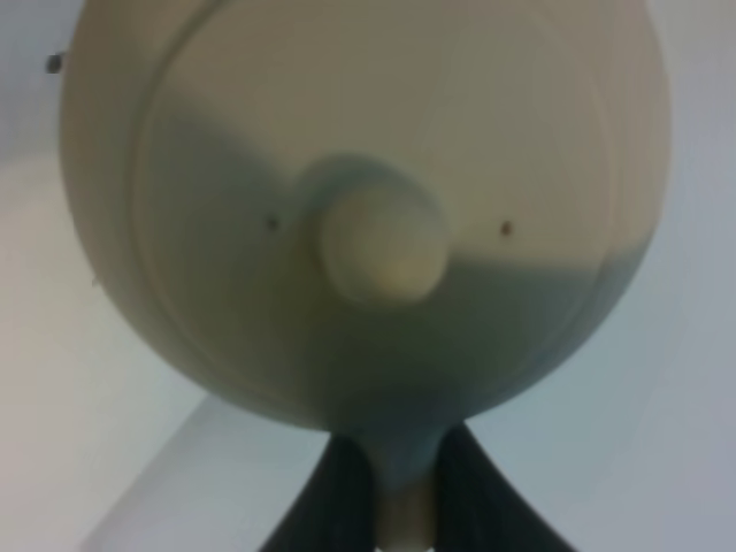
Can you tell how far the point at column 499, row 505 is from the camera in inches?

3.4 in.

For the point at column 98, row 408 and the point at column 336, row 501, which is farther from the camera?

The point at column 98, row 408.

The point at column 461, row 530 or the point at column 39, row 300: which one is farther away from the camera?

The point at column 39, row 300.

